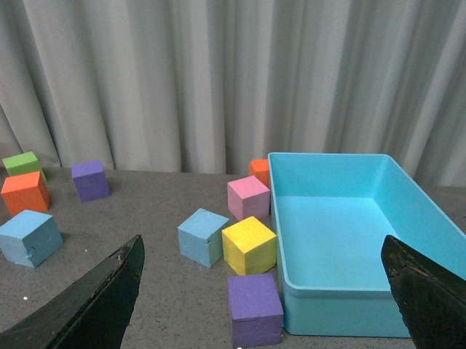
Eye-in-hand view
Prompt: If you read the image row by row starting at the bottom edge, which of the block at <199, 233> or the purple cube at <255, 305> comes up first?
Response: the purple cube

Prompt: Nudging the block at <199, 233> sideways with fingers on its right side in the camera's view: toward the gripper or away from the gripper?
Response: away from the gripper

